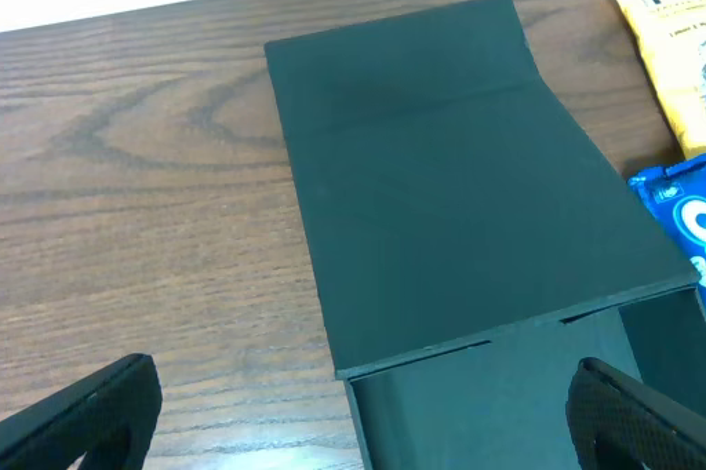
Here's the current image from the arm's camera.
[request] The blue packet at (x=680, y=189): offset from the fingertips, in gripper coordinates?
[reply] right: 215 mm, then down: 39 mm, then forward: 208 mm
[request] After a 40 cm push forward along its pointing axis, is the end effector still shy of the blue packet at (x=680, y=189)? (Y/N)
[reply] N
